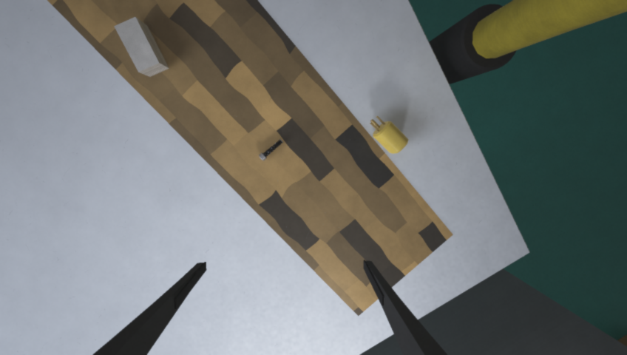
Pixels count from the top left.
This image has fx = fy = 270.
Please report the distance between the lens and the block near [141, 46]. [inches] roughly 14in
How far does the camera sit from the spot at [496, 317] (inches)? roughly 21in
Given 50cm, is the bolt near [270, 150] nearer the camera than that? yes
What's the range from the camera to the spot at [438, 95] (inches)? roughly 16in
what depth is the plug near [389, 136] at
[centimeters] roughly 38cm
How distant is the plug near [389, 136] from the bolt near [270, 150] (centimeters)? roughly 17cm
